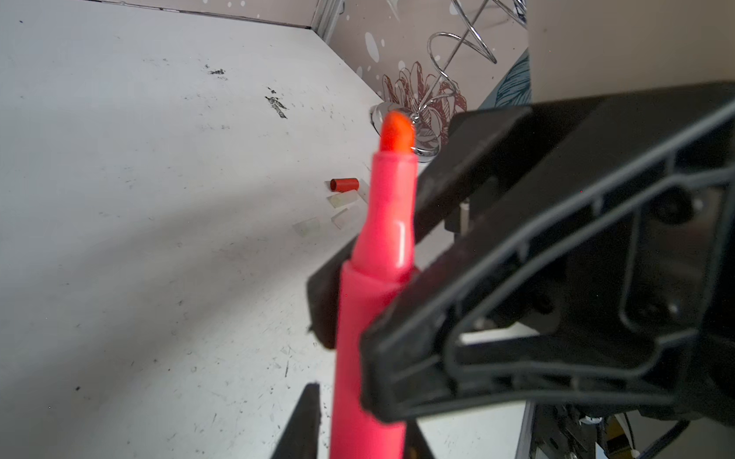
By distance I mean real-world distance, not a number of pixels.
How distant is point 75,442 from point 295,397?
128 millimetres

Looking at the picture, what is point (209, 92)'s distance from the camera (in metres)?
0.375

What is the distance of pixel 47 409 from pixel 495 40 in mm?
706

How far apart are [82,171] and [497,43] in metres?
0.633

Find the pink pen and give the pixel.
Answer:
(350, 338)

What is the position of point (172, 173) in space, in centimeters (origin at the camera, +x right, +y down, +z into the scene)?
(-19.4, -5.2, 28.1)

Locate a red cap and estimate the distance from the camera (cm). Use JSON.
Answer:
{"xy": [345, 184], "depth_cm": 38.8}

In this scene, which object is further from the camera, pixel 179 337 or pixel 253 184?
pixel 253 184

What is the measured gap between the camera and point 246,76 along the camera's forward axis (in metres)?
0.438

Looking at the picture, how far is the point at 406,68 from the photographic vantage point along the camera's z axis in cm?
66.0

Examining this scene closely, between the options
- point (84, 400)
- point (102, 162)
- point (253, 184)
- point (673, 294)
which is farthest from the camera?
point (253, 184)

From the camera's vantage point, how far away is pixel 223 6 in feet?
1.747

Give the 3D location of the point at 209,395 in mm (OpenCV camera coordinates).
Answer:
(-110, 107, 199)

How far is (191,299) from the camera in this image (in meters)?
0.226

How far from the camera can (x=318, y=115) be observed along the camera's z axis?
476 millimetres

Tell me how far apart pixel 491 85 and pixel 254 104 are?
0.443 meters

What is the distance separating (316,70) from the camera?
1.864ft

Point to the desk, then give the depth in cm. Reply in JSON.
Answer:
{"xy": [113, 197], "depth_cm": 23.8}

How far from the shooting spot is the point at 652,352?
0.229 ft

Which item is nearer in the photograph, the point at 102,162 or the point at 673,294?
the point at 673,294
